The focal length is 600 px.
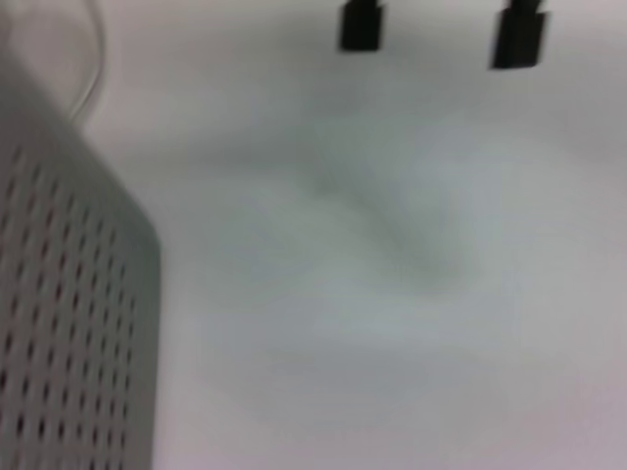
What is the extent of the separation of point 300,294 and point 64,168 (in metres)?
0.117

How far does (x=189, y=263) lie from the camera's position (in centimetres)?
29.0

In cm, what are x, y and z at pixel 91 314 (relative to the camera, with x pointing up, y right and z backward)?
(-2.7, -7.6, -21.2)

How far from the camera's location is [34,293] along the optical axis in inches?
7.13

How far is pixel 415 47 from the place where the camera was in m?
0.314

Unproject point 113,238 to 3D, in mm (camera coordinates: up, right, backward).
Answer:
(0, -76, -234)

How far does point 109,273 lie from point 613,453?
0.203m

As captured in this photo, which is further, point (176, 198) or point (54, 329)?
point (176, 198)

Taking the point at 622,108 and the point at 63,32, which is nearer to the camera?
the point at 622,108

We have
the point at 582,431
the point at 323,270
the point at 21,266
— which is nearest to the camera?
the point at 21,266

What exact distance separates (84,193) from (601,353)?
21.0 centimetres

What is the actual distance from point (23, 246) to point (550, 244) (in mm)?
209

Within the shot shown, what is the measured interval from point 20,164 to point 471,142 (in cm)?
19.9

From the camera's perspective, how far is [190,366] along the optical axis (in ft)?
0.889

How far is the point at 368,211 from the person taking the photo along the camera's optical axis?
11.20 inches

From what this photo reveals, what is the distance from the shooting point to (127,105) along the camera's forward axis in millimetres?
334

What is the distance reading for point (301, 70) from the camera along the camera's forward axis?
0.322 m

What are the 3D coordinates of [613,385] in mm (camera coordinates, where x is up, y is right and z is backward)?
(-58, 121, -238)

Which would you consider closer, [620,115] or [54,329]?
[54,329]

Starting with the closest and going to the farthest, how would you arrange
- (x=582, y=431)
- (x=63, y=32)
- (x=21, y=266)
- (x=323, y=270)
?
1. (x=21, y=266)
2. (x=582, y=431)
3. (x=323, y=270)
4. (x=63, y=32)

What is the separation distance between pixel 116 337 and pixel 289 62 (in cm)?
17.7

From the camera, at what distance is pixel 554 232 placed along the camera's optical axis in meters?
0.265

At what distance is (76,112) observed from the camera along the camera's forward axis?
1.107 feet
